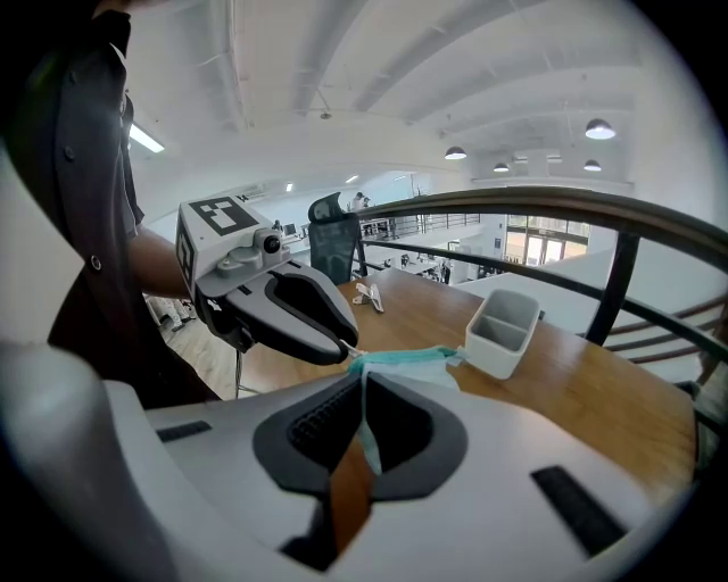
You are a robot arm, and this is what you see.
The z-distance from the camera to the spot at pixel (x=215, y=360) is 1.29 metres.
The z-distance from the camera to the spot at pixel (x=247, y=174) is 2.69 metres.
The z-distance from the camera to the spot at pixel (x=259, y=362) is 0.32 metres.
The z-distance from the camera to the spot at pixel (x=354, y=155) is 3.50 metres.
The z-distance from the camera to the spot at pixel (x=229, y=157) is 2.37 metres.
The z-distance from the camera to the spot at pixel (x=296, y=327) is 0.12 metres.
